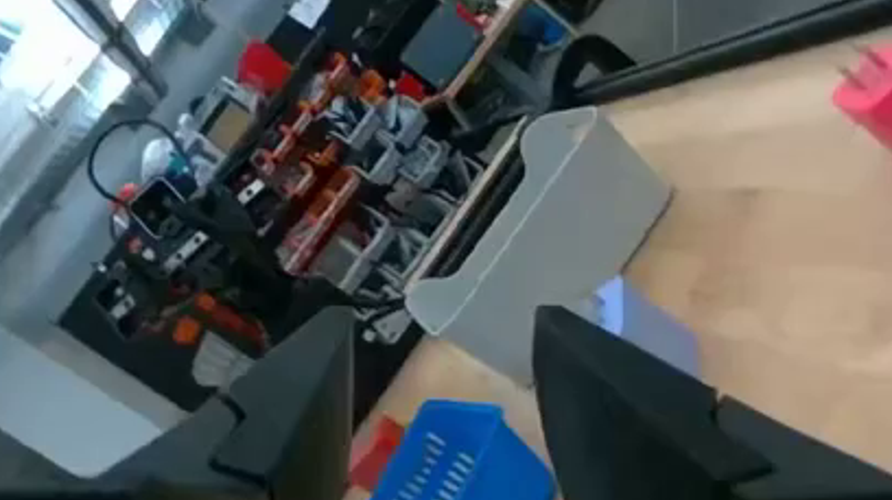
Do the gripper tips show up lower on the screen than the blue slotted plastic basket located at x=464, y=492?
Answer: No
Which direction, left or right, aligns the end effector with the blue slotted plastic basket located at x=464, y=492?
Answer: Right
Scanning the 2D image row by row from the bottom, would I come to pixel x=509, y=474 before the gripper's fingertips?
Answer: Yes
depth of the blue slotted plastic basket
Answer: 14.5 inches
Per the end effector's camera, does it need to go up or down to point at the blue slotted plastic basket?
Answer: Down
